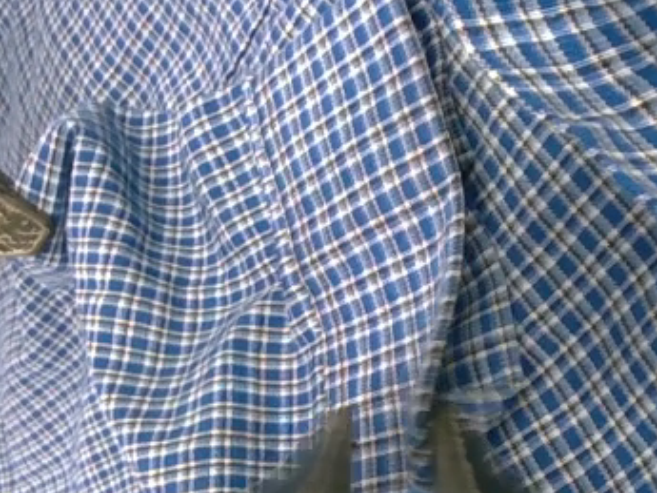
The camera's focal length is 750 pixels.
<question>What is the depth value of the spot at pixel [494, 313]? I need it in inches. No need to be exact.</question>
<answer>6 in</answer>
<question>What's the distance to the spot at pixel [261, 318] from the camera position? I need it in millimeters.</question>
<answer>201 mm</answer>
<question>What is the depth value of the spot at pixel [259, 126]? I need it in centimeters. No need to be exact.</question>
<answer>21 cm</answer>
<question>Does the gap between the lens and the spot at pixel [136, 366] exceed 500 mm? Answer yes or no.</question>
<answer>no</answer>
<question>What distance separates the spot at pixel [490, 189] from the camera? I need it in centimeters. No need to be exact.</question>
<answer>16 cm</answer>
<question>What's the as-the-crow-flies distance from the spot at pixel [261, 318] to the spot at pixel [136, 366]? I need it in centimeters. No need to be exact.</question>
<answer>4 cm</answer>
